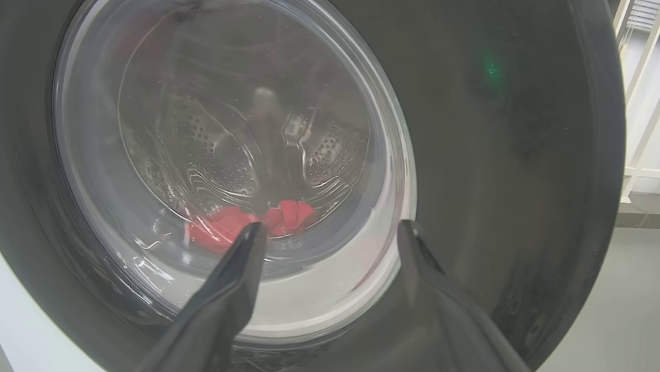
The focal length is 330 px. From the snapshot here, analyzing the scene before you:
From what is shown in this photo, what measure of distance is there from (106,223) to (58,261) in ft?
0.17

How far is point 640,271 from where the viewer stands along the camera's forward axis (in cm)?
102.4

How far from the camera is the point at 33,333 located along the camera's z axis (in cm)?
38.0

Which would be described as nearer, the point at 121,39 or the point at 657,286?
the point at 121,39

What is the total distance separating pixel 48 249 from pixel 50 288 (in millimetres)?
44

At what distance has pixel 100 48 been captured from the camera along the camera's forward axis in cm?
26.6

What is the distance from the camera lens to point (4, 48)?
23.9cm

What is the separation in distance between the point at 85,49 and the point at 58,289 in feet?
0.77

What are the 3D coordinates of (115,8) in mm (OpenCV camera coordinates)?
(-165, -136, 245)

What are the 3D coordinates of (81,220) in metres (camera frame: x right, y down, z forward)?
(-0.248, 0.035, 0.326)

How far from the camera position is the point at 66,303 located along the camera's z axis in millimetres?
331

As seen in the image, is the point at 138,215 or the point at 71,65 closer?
the point at 71,65

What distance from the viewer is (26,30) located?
0.24 meters

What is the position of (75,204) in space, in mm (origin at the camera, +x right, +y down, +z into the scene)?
(-251, 19, 321)

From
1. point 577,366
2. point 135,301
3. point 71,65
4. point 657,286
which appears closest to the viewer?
point 71,65

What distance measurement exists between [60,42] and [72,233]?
180 millimetres

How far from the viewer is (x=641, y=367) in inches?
26.88

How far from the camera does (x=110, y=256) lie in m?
0.34

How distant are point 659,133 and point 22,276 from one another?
6.877 ft

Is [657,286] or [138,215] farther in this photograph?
[657,286]

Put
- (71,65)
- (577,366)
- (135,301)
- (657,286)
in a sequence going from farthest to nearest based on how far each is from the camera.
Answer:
(657,286)
(577,366)
(135,301)
(71,65)

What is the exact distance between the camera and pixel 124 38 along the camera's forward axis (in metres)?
0.27

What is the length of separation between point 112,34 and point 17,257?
22.8 centimetres
